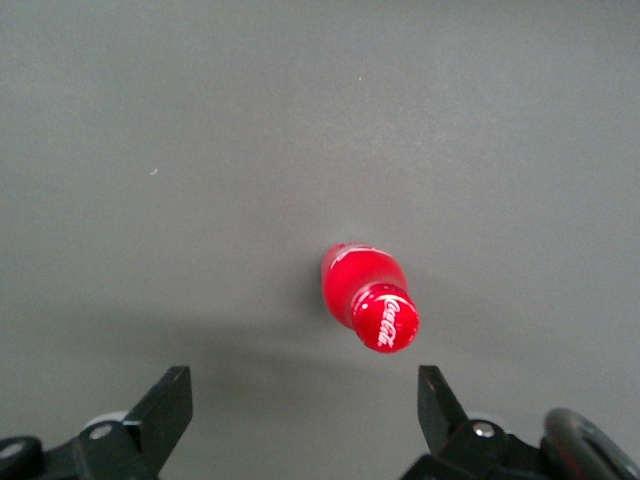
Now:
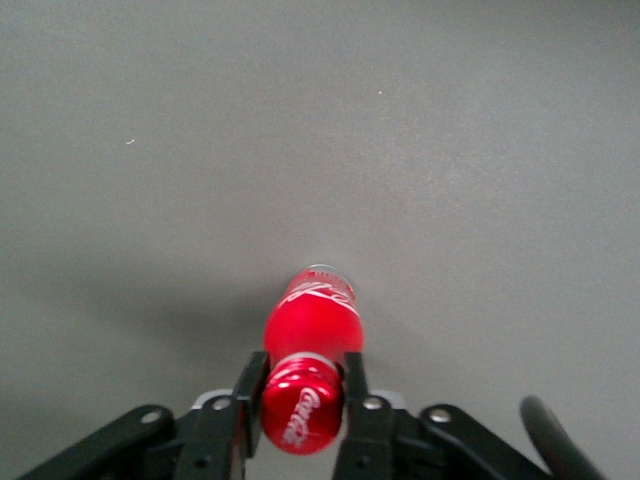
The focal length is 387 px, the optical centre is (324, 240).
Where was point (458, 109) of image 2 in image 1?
[431, 77]
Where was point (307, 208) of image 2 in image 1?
[320, 193]
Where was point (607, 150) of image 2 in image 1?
[568, 82]
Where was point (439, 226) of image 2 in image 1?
[438, 182]
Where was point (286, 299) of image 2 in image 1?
[335, 261]
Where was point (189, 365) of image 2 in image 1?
[249, 355]
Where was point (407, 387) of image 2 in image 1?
[444, 329]
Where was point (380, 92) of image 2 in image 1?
[360, 78]
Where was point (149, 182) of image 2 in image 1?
[178, 203]
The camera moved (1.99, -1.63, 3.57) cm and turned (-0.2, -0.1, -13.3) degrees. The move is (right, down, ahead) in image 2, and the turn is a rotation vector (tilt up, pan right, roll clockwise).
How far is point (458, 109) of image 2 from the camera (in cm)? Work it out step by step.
In image 1: (431, 77)
Lens distortion: small
With the camera's turn undone = (431, 77) rotated by (0.2, 0.1, 13.3) degrees = (467, 104)
Shift in x = 467 - 458 = 9 px, too small to triangulate
Depth by eye ≈ 29.4 cm
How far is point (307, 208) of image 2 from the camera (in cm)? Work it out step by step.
In image 1: (320, 193)
Lens distortion: small
With the camera's turn undone = (320, 193) rotated by (0.2, 0.1, 13.3) degrees = (332, 192)
Shift in x = 332 - 307 = 25 px
Pixels from centre = 332 - 324 = 8 px
Depth = (focal length * move right - pixels from centre * move ahead) / shift = (387 * 1.99 - 8 * 3.57) / 25 = (770.13 - 28.56) / 25 = 741.57 / 25 = 29.7 cm
